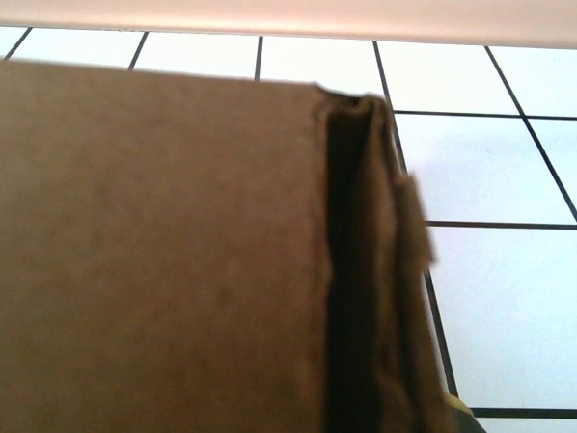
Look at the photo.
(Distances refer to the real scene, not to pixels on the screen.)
The vector from the spot at (443, 5) to the spot at (531, 82) has a length of 10.9 cm.
The photo places the spot at (531, 82) at a depth of 30.8 cm.
Going straight from the spot at (459, 156) to the spot at (575, 359) covers 13.4 cm.
In camera coordinates, the spot at (575, 359) has a depth of 17.5 cm.
Relative to the camera, the spot at (489, 426) sits at a depth of 15.7 cm.
From the lens, the spot at (570, 177) is about 24.5 cm away.
